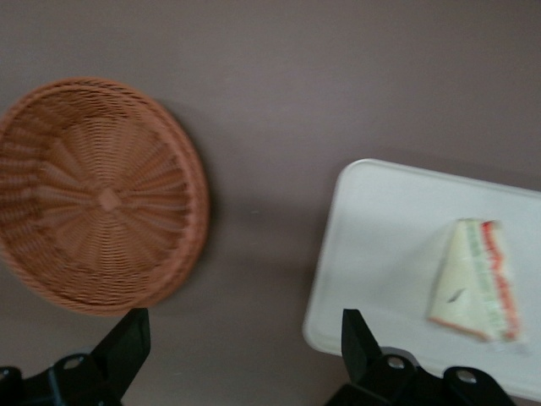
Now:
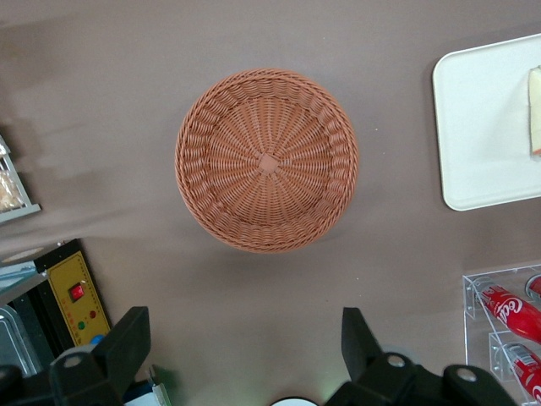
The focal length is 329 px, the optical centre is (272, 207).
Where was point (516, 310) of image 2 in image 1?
out of view
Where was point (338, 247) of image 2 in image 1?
[165, 329]
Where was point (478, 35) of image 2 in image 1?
[412, 151]
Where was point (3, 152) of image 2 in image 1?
out of view
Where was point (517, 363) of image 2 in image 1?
out of view
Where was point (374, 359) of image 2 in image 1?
on the gripper
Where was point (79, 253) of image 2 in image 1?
out of view
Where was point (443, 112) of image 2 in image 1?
[339, 224]
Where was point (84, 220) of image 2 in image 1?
out of view
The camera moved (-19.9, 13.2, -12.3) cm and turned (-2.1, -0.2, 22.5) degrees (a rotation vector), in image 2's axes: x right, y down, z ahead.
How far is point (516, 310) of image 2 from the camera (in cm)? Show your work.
Same point in image 1: out of view, so can't triangulate
Depth by eye ≈ 50.8 cm
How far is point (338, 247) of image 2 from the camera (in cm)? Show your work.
Same point in image 1: (165, 329)
Lens distortion: small
Without the rotation = (165, 329) rotated by (2.1, 0.2, -22.5) degrees = (219, 346)
Shift in x = 219 − 338 = -119 px
Pixels from centre = 219 − 272 = -53 px
Depth = (focal length × move right − pixels from centre × move ahead) / shift = (329 × (-19.9) − (-53) × (-12.3)) / (-119) = (-6547.1 − 651.9) / (-119) = -7199 / (-119) = 60.5 cm
